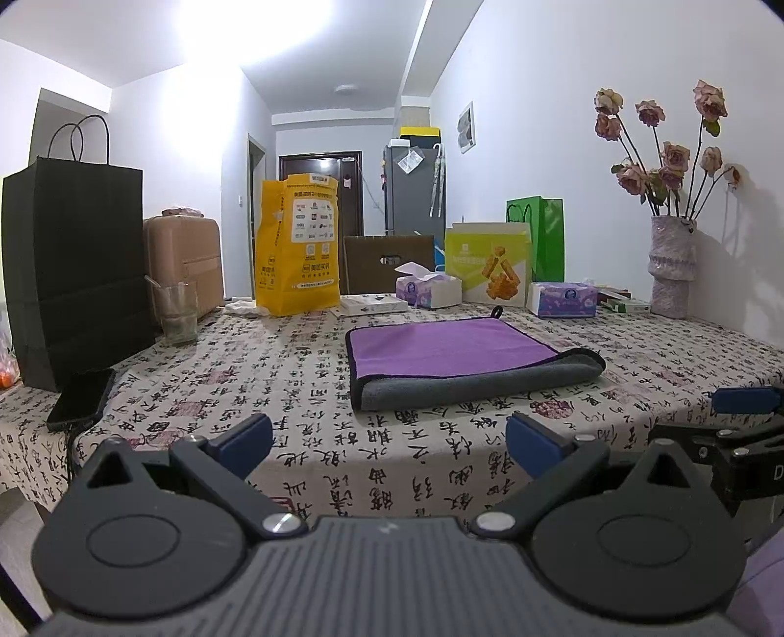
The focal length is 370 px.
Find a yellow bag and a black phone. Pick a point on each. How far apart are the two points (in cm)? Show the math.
Yellow bag: pixel (299, 250), depth ≈ 73.8 cm
Black phone: pixel (81, 400), depth ≈ 30.6 cm
Offset in the image plane ≈ 29.9 cm
Depth offset = 73.8 - 30.6 = 43.2 cm
Total distance = sqrt(offset in the image plane^2 + depth offset^2) = sqrt(29.9^2 + 43.2^2) = 52.5 cm
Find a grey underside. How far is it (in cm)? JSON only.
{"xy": [474, 388], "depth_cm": 35.3}
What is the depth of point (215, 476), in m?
0.072
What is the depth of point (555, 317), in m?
0.686
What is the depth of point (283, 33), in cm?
219.8
